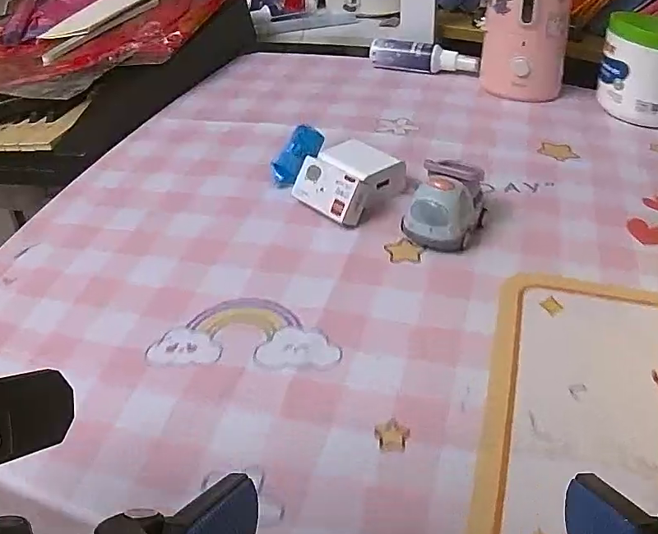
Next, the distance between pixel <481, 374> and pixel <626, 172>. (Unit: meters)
It comes to 0.28 m.

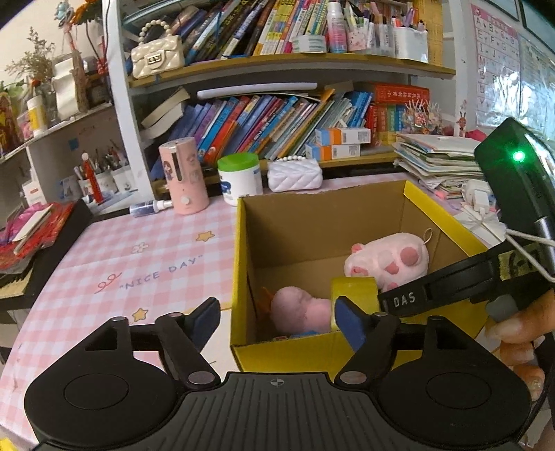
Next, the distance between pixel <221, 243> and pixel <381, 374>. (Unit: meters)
It comes to 0.43 m.

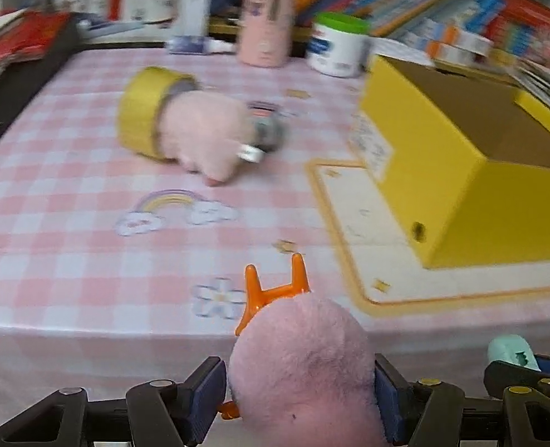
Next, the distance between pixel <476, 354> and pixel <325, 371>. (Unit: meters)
It comes to 0.29 m.

